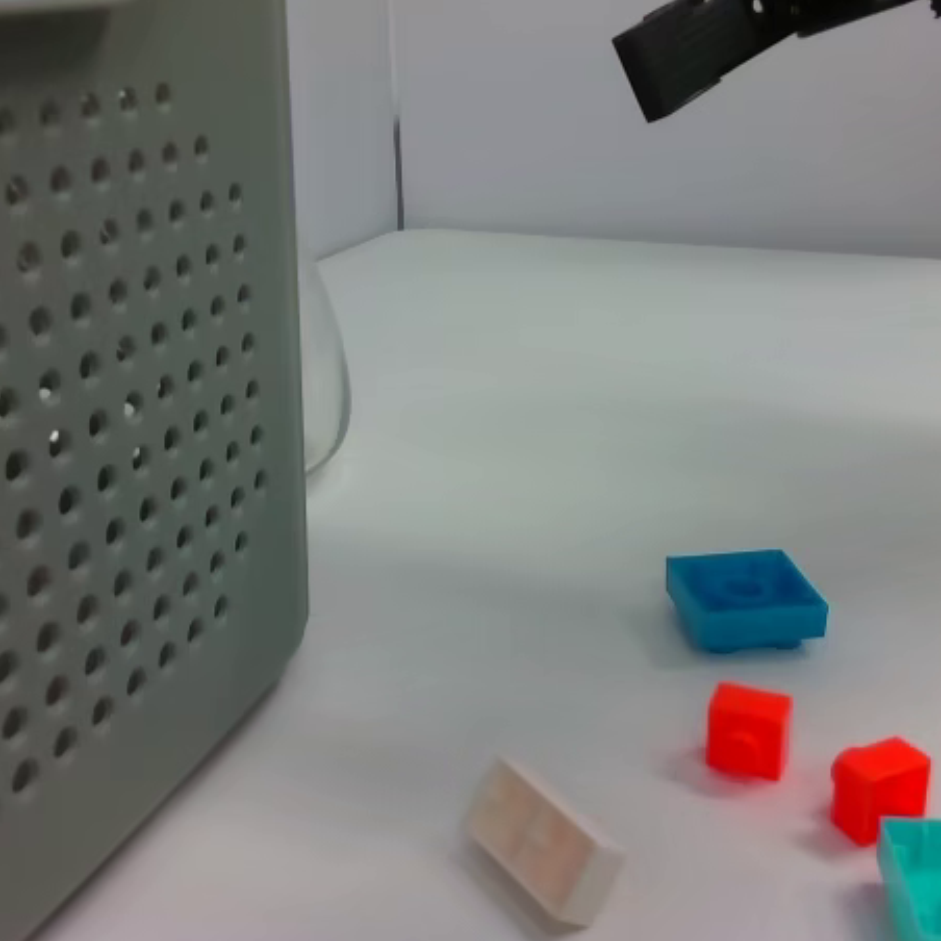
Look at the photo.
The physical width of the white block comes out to 17 millimeters.
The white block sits 235 millimeters from the camera.
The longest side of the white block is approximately 34 millimeters.
